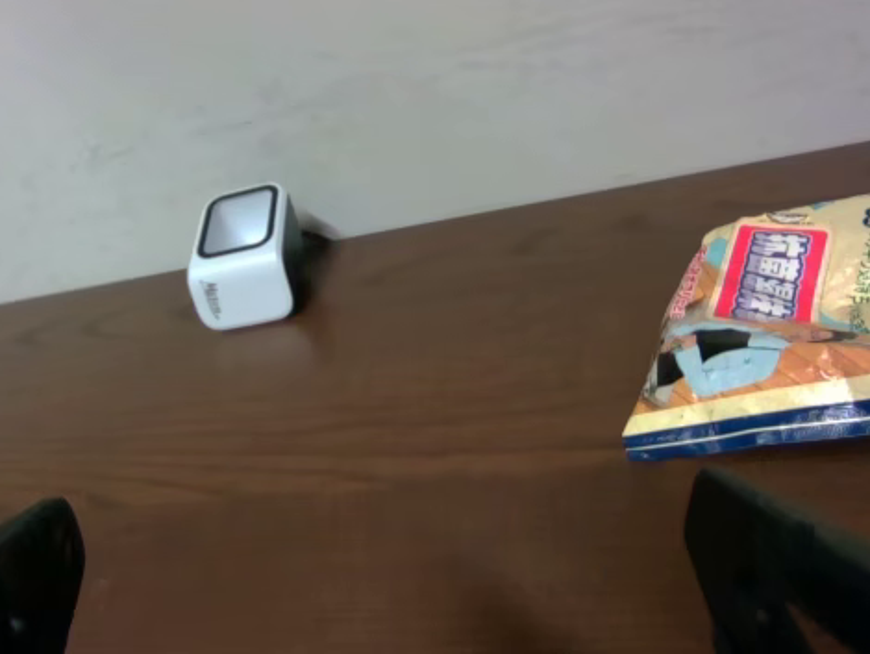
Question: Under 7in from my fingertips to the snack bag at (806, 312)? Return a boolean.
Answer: False

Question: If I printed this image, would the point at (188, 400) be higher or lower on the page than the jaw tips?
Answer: Higher

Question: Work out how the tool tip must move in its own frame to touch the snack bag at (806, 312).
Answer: Right: 8.9in; down: 2.1in; forward: 8.3in

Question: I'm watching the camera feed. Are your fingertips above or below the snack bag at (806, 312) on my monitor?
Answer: Below

